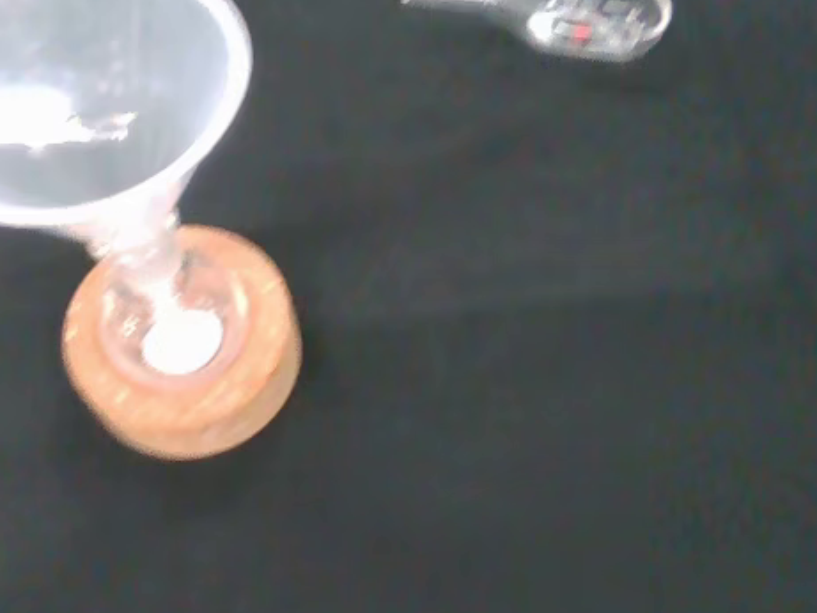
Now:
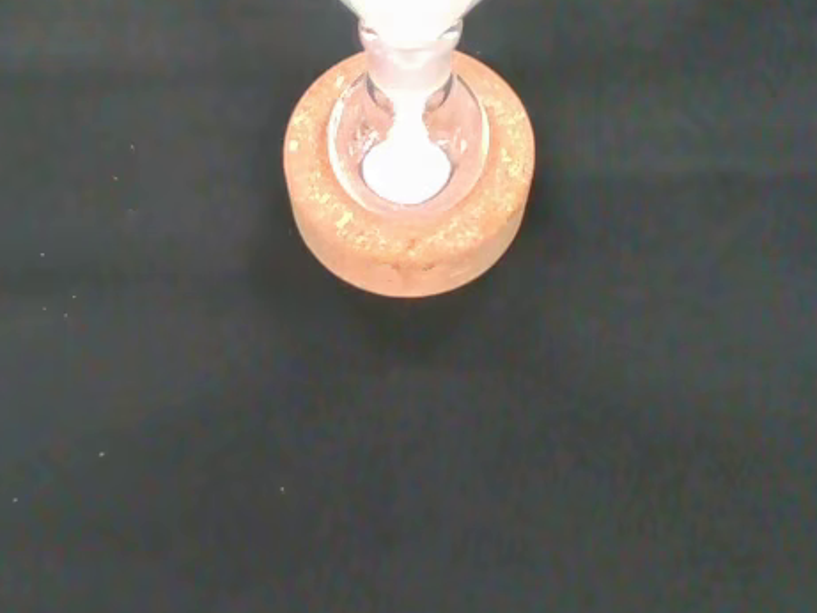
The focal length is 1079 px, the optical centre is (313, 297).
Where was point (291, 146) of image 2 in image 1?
[68, 335]
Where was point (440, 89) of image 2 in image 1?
[177, 276]
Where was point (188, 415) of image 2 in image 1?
out of view
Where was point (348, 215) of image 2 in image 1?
[124, 392]
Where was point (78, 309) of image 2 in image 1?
out of view
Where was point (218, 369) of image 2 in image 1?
[25, 547]
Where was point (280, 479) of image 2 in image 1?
out of view
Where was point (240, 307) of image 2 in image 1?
[43, 485]
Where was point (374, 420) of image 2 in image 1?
[170, 578]
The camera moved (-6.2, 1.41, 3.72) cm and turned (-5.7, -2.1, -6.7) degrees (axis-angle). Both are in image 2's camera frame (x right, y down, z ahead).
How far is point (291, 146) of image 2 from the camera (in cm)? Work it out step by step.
Same point in image 1: (68, 335)
Lens distortion: small
With the camera's turn undone = (68, 335) rotated by (5.7, 2.1, 6.7) degrees = (112, 201)
Parallax in x = 112 − 291 = -179 px
Pixels from centre = 112 − 313 = -201 px
Depth = (focal length × move right − pixels from centre × move ahead) ÷ parallax = (1079 × (-6.2) − (-201) × 3.72) ÷ (-179) = (-6689.8 − (-747.72)) ÷ (-179) = -5942.08 ÷ (-179) = 33.2 cm
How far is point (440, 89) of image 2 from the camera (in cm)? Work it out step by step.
Same point in image 1: (177, 276)
Lens distortion: small
With the camera's turn undone = (177, 276) rotated by (5.7, 2.1, 6.7) degrees = (226, 155)
Parallax in x = 226 − 440 = -214 px
Pixels from centre = 226 − 313 = -87 px
Depth = (focal length × move right − pixels from centre × move ahead) ÷ parallax = (1079 × (-6.2) − (-87) × 3.72) ÷ (-214) = (-6689.8 − (-323.64)) ÷ (-214) = -6366.16 ÷ (-214) = 29.7 cm
